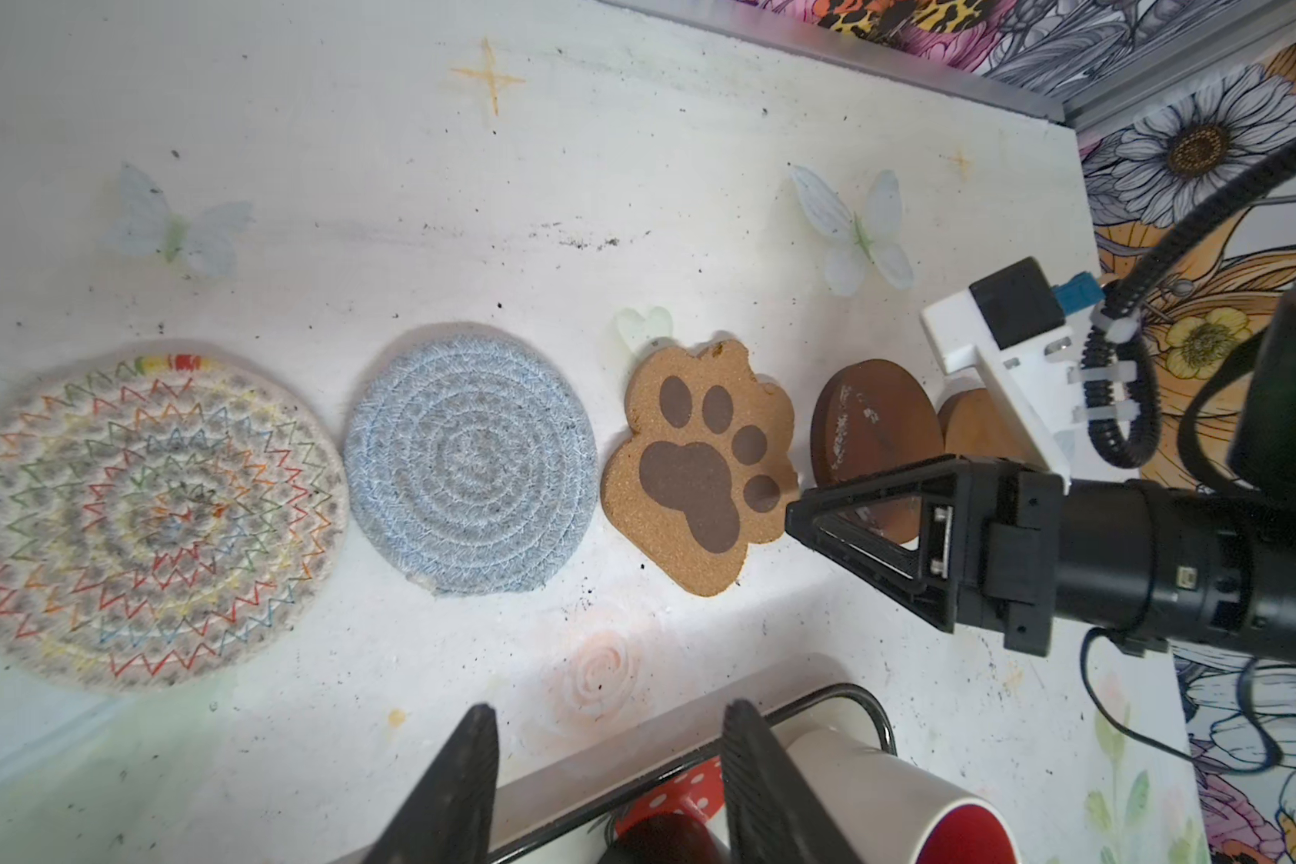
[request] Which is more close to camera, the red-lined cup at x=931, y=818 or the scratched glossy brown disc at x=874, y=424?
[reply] The closer one is the red-lined cup.
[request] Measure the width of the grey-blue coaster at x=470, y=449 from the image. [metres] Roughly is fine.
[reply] Looks like 0.10 m.
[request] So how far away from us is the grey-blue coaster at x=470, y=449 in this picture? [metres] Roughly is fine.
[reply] Estimated at 0.22 m.
